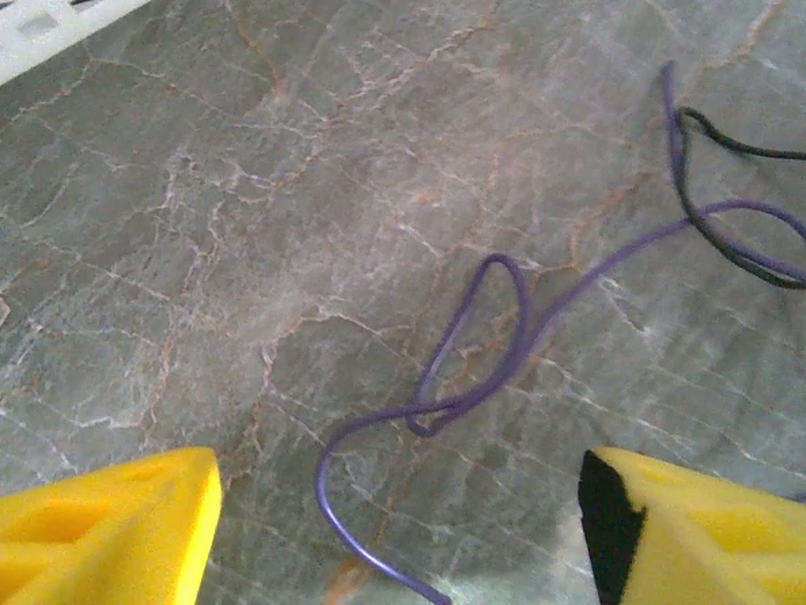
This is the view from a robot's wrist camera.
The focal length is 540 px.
Compared with the jaws, is the white basket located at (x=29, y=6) on the left or the right?
A: right
B: left
B

Approach-axis distance from fingertips to the white basket, please.
A: 59 millimeters
B: 40 millimeters
C: 129 millimeters
D: 87 millimeters
A

How far is the white basket from the tool's pointing line, up or down, in the wrist camera image?
A: up 75 millimeters
B: down 75 millimeters
A

